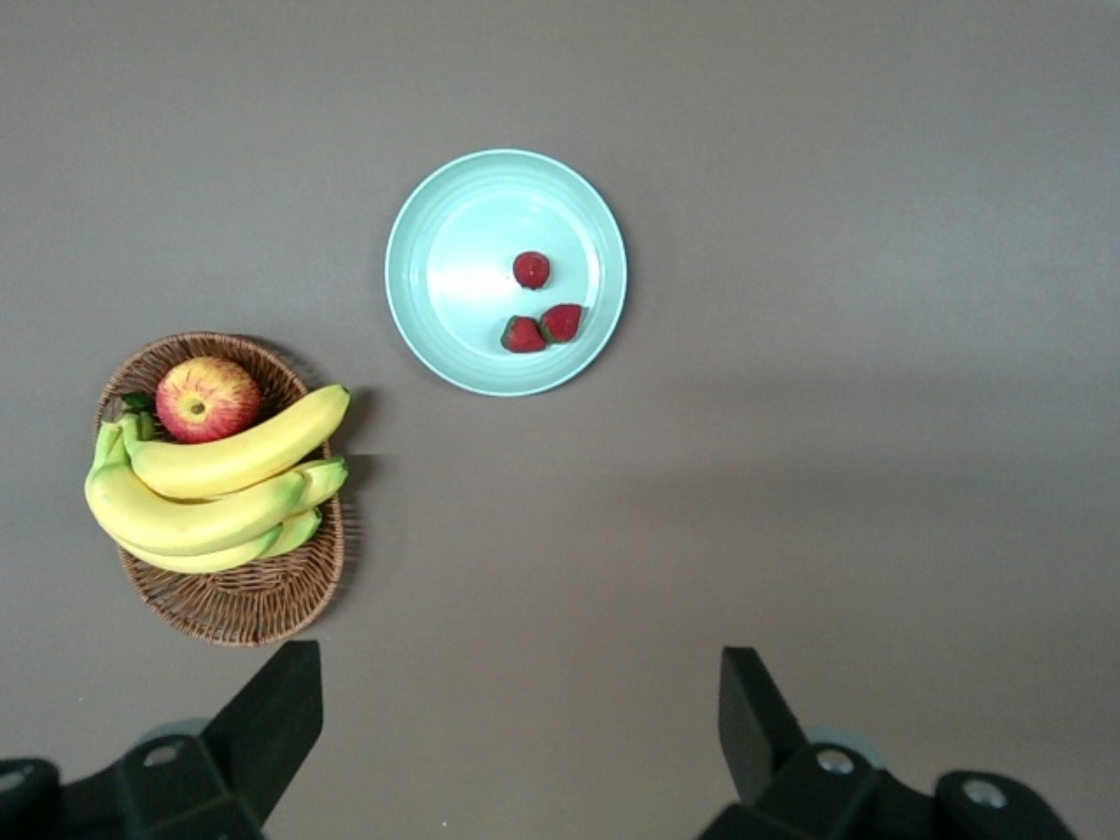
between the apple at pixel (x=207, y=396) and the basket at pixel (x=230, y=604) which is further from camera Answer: basket
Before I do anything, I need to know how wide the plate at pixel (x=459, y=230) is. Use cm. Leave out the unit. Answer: 19.8
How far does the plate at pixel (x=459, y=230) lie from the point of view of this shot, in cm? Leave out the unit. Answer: 56.6
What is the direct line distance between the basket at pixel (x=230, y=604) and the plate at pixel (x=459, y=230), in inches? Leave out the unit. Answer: 15.5
